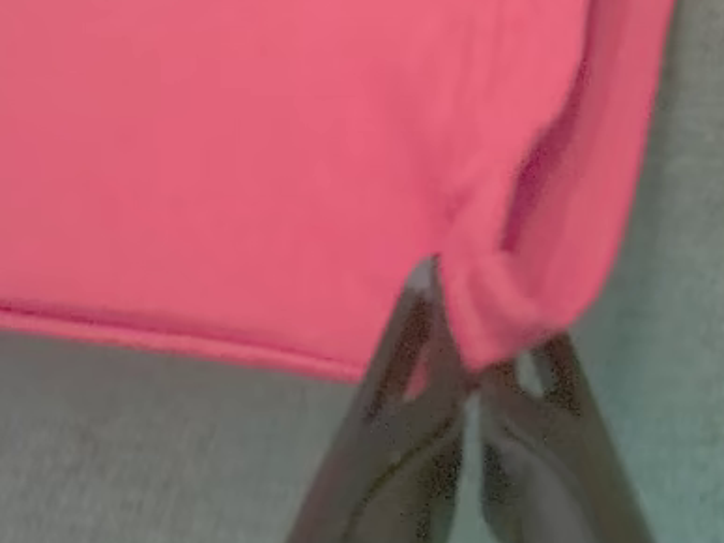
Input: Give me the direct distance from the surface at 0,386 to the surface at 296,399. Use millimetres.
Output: 58 millimetres
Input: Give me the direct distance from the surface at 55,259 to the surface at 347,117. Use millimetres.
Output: 56 millimetres
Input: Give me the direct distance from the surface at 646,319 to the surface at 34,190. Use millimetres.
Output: 112 millimetres
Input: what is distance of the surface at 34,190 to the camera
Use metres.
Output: 0.175 metres
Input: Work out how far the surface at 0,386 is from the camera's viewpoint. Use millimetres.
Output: 179 millimetres
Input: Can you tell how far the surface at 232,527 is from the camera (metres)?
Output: 0.157 metres
